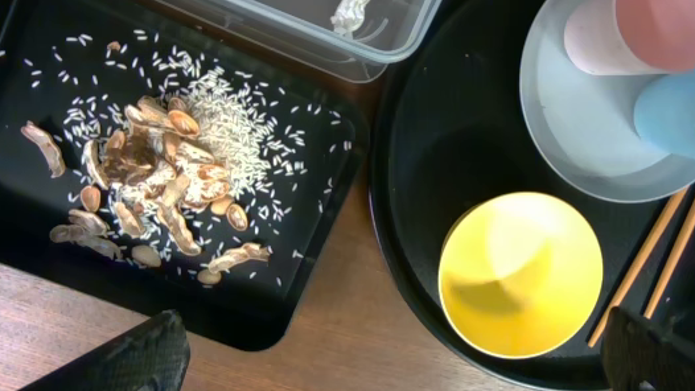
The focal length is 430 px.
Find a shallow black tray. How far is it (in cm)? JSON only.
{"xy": [237, 312], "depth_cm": 32.4}
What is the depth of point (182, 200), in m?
0.308
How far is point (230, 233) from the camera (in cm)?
31.7
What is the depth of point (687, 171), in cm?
34.1
